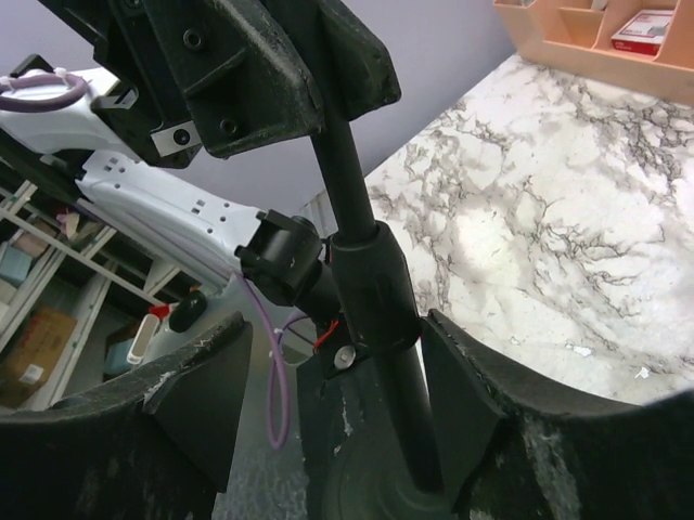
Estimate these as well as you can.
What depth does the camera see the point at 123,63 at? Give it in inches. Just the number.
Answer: 9.4
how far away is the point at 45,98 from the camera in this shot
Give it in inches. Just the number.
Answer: 13.3
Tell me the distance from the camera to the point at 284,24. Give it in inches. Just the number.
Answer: 3.9
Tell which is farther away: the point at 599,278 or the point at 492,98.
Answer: point at 492,98
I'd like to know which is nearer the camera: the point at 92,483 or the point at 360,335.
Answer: point at 92,483
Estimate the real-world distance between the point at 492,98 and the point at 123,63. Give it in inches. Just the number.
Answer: 19.2
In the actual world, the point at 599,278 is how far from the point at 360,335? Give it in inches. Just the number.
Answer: 10.8
